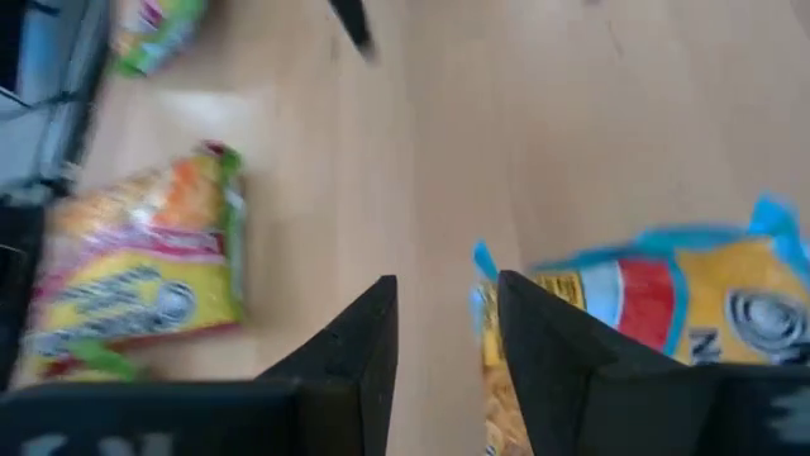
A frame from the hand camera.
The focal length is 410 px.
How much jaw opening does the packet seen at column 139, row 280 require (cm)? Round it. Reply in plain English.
To grasp the packet seen at column 139, row 280, the gripper must open about 12 cm.

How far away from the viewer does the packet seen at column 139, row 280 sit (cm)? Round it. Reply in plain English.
The scene depth at the packet seen at column 139, row 280 is 21 cm.

